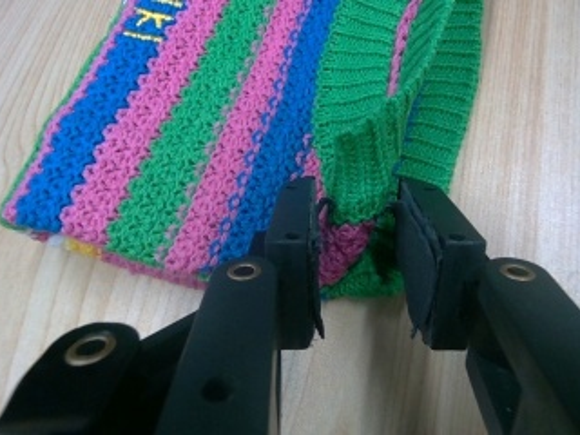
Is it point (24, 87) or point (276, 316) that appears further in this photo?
point (24, 87)

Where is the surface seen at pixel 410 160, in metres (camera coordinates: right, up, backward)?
(0.033, 0.016, -0.106)

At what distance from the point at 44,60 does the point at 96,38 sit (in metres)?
0.03

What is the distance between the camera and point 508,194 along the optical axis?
0.354 ft

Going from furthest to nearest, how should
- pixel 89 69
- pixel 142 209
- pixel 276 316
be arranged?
pixel 89 69, pixel 142 209, pixel 276 316

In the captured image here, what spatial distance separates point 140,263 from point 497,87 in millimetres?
127

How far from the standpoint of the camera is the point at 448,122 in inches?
4.51

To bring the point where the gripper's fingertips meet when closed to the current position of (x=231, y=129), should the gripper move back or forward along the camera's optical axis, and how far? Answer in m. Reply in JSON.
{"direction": "forward", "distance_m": 0.025}

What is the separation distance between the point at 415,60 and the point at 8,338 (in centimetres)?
15.8

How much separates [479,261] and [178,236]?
0.09 meters

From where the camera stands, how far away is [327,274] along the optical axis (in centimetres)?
10.1

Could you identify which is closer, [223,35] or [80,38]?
[223,35]

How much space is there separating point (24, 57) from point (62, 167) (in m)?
0.09

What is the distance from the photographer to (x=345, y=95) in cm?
12.4

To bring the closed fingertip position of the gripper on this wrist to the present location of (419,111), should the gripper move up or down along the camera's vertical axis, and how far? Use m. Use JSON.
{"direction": "up", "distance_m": 0.033}

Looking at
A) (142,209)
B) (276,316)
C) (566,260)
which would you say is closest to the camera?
(276,316)

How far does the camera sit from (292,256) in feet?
0.25

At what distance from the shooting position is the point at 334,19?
14.0 cm

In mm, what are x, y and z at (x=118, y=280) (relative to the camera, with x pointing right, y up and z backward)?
(-55, -20, -133)

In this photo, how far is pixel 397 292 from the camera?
0.10m

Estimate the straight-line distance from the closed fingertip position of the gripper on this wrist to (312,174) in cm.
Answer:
2.0

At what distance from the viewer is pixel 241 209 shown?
4.55 inches

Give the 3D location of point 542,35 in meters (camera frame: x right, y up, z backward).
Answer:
(0.085, 0.061, -0.124)

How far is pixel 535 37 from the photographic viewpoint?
0.12 meters

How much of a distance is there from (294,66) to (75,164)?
0.08m

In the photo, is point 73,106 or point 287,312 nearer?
point 287,312

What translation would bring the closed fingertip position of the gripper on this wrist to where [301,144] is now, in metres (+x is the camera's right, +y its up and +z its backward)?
(-0.017, 0.026, -0.017)
